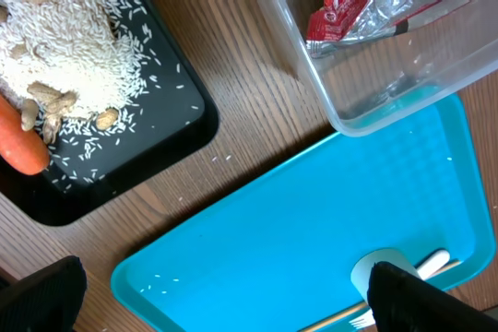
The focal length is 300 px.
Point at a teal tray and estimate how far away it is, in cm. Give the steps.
Position in the image: (246, 270)
Opposite edges: (120, 301), (480, 182)
Size in the image = √((480 − 120)² + (301 − 182)²) = 379 px
Real size ≈ 43.0 cm
Depth = focal length × real size ÷ size in the image = 300 × 43.0 ÷ 379 = 34.0 cm
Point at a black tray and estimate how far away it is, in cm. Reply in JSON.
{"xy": [176, 127], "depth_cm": 27.5}
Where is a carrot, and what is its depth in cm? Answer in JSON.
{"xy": [18, 144], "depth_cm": 23.7}
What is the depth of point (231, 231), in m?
0.336
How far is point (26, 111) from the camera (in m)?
0.238
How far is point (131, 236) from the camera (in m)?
0.327
